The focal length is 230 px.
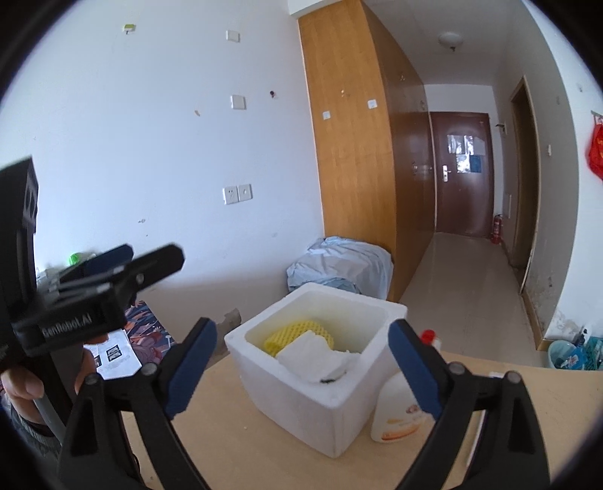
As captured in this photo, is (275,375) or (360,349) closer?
(275,375)

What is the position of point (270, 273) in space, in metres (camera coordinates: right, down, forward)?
(-0.198, 0.103, 1.431)

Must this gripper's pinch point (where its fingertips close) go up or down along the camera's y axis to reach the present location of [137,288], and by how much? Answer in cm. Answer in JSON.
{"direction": "up", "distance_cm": 2.0}

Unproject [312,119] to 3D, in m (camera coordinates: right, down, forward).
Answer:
(0.078, -1.037, 1.520)

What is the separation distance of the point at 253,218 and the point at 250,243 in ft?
0.46

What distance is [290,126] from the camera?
4.492 feet

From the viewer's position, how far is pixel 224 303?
118.5cm

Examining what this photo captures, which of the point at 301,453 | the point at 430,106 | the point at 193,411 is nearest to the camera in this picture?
the point at 301,453

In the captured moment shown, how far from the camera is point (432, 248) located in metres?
2.78

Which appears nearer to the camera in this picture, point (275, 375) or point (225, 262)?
point (275, 375)

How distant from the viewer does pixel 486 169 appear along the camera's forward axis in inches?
99.64

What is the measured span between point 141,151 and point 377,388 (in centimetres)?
109.0

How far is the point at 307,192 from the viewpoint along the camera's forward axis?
1603 millimetres

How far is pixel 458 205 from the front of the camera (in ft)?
10.00

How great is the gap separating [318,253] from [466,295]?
4.654ft

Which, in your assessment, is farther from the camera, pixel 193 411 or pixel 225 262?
pixel 225 262

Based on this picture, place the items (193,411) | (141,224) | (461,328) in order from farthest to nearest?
(461,328)
(141,224)
(193,411)

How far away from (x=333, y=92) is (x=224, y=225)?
1.21 metres

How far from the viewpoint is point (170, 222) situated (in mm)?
898

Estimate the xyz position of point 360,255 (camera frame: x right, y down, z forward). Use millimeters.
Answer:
(385, -10, 1485)

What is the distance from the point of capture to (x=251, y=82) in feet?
3.46

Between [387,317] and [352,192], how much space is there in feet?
4.66

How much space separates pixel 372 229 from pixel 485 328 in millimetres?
1170

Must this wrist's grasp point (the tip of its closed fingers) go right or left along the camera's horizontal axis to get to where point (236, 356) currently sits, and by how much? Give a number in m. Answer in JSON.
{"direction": "left", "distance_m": 0.082}

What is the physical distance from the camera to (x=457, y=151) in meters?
2.74

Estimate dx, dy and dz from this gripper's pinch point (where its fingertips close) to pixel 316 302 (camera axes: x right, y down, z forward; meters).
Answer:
(0.021, 0.037, 0.237)

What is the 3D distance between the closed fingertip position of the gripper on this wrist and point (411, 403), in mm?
175
